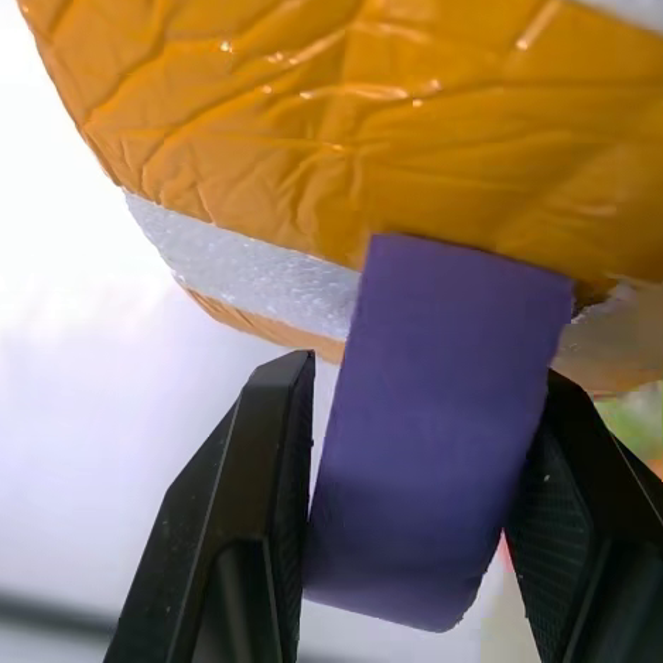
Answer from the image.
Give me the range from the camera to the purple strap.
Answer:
7.2 cm
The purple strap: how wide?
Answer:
2.6 cm
